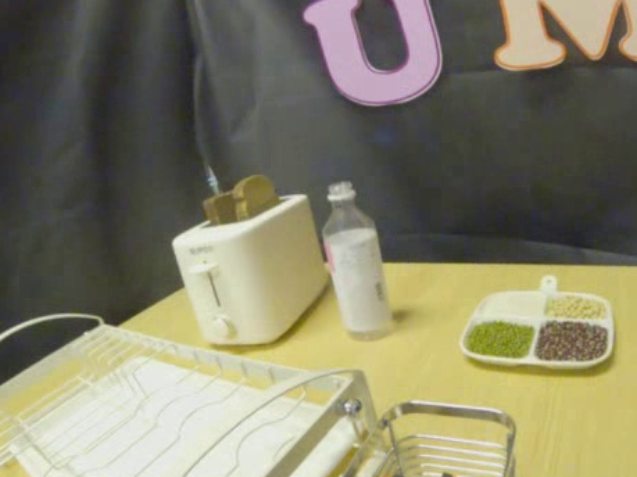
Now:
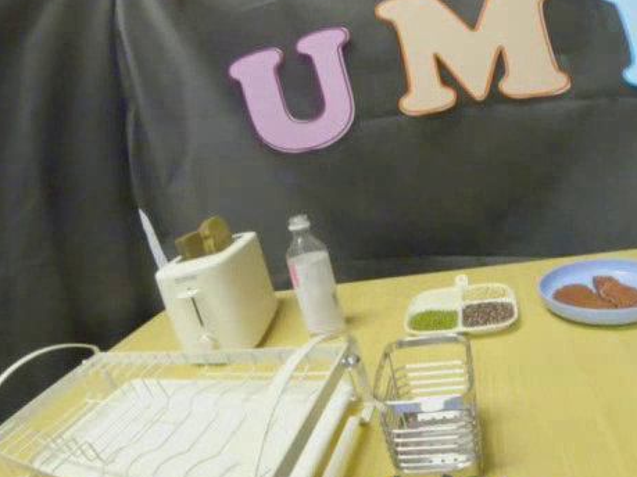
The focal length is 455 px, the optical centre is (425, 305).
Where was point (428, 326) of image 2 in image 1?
[490, 348]
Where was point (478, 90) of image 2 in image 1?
[593, 48]
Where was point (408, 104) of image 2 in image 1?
[506, 57]
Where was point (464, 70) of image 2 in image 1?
[575, 22]
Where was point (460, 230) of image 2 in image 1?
[561, 216]
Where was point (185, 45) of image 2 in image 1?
out of view
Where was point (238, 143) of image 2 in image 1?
[311, 92]
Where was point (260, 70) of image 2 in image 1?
[336, 14]
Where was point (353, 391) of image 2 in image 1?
[356, 436]
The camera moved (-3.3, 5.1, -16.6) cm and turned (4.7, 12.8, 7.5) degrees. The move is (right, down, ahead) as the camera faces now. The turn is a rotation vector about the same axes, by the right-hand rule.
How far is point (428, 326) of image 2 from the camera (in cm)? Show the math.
In image 1: (490, 348)
Lens distortion: too large to triangulate
Depth by eye ≈ 63.5 cm
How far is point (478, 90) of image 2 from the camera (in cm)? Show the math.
In image 1: (593, 48)
Lens distortion: too large to triangulate
Depth by eye ≈ 83.3 cm
